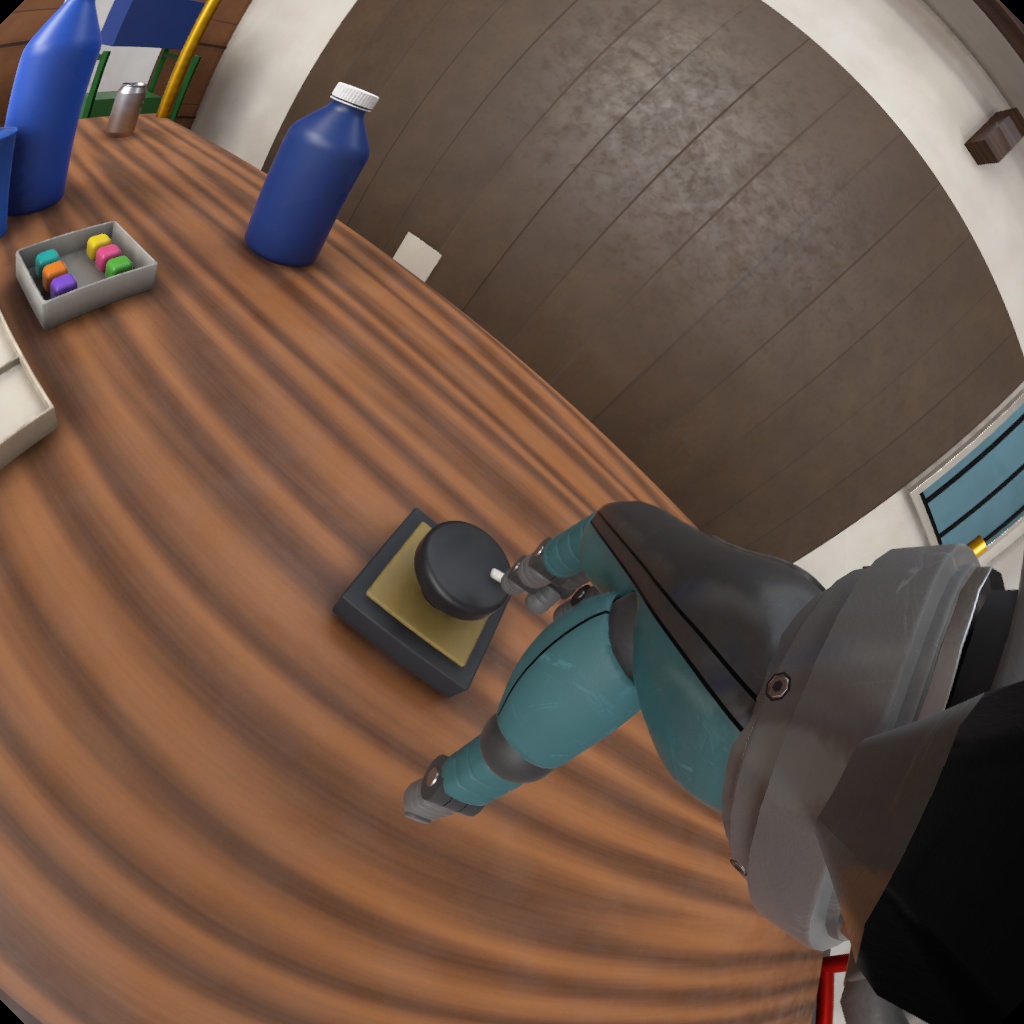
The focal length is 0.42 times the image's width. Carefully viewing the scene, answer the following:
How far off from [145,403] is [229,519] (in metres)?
0.116

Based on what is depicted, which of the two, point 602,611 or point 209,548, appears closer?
point 602,611

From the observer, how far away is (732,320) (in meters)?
1.219

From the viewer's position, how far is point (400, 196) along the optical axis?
4.231ft

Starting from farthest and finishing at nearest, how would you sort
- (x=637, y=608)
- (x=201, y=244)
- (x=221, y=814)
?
(x=201, y=244), (x=221, y=814), (x=637, y=608)

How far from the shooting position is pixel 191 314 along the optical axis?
275mm

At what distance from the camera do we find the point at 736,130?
2.728ft

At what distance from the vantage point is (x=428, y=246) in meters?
1.384

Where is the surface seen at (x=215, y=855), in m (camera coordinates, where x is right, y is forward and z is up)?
(-0.139, 0.118, -0.161)

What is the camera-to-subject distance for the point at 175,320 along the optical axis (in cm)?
26.0

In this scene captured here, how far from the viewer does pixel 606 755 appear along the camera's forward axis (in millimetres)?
294

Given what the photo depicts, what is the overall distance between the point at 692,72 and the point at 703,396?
3.920 feet

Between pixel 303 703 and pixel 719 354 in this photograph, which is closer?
pixel 303 703

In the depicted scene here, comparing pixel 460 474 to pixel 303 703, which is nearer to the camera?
pixel 303 703

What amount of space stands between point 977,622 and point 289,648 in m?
0.261

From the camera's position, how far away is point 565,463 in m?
0.501

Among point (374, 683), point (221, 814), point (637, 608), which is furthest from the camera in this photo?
point (374, 683)

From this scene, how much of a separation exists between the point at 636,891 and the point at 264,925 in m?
0.262

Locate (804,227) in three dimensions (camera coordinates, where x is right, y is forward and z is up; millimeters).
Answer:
(957, 940, 931)

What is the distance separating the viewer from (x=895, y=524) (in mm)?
1447

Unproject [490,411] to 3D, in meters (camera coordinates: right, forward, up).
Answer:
(-0.024, 0.466, 0.112)

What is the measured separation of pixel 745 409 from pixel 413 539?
1.491 metres

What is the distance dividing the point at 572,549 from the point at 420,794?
0.102 metres
